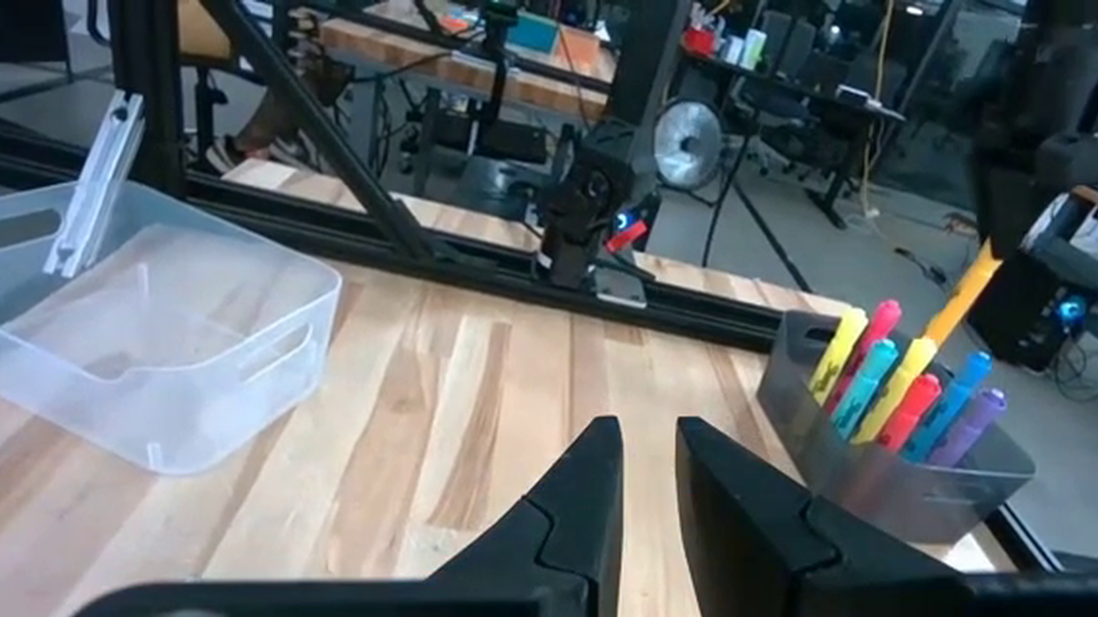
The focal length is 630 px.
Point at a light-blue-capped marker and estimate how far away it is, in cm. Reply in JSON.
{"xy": [882, 355], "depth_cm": 44.5}
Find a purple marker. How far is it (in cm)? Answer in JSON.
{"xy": [985, 407], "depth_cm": 43.2}
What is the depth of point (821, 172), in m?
4.698
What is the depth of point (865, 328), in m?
0.499
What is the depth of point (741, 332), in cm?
64.5
